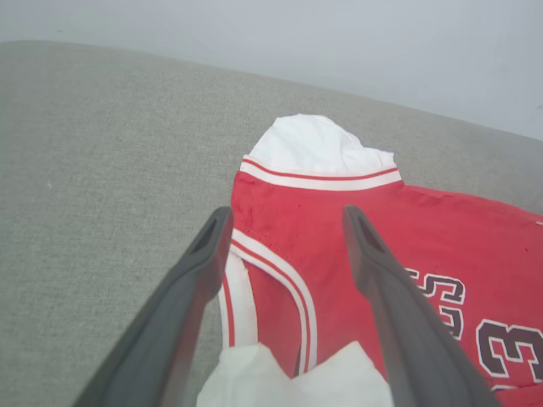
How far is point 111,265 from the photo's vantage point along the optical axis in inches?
8.05

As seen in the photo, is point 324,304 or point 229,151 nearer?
point 324,304

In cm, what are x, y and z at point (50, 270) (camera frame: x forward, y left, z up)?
(19.7, 14.6, -4.4)

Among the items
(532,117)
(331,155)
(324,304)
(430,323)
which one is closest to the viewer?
(430,323)

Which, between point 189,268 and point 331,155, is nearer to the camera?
point 189,268

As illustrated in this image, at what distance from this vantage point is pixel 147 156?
269 millimetres

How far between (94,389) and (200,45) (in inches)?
23.96

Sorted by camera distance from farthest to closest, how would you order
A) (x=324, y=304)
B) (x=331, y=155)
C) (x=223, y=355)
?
(x=331, y=155), (x=324, y=304), (x=223, y=355)

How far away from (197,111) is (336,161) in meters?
0.171

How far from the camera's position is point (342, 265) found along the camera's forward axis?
0.231 m

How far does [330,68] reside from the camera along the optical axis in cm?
57.4

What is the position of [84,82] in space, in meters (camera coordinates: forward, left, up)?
(0.327, 0.212, 0.138)

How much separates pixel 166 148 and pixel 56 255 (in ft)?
0.414

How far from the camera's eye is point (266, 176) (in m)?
0.261

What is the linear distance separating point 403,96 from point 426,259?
50.4cm

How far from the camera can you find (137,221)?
0.745ft

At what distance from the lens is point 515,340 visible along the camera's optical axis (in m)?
0.225

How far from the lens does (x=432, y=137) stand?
1.284 ft

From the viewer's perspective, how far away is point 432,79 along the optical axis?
1.928 ft

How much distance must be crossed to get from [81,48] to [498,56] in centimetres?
77.5

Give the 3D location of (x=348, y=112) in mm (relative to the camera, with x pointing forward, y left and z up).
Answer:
(392, -110, 133)

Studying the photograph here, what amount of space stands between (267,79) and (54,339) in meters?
0.379

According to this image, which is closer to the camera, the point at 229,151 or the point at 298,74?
the point at 229,151
